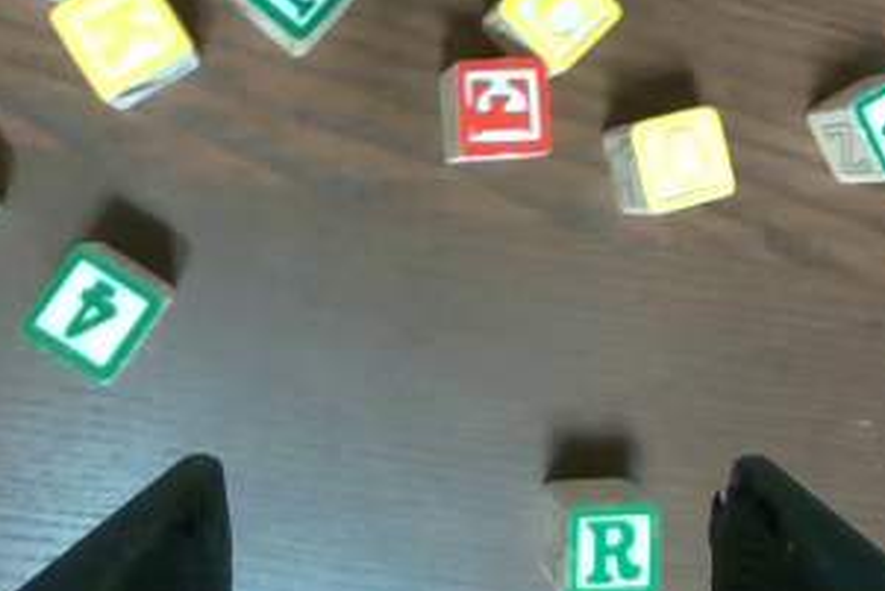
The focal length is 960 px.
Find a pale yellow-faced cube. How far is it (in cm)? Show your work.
Pixel: (671, 163)
Edges: (617, 175), (728, 150)
Span in the image = √((728 - 617)² + (175 - 150)²) = 114 px
Real span ≈ 3.7 cm
Distance = focal length × real span / span in the image = 960 × 3.7 / 114 = 31.2 cm
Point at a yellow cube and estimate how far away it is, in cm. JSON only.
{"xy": [560, 10], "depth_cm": 30.1}
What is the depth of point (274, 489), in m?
0.309
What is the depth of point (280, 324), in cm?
31.1
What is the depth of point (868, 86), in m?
0.325
